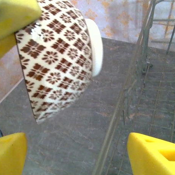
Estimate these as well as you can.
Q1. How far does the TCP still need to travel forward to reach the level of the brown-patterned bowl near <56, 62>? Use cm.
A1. 1.4cm

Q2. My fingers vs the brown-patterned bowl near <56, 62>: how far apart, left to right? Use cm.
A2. left 1.2cm

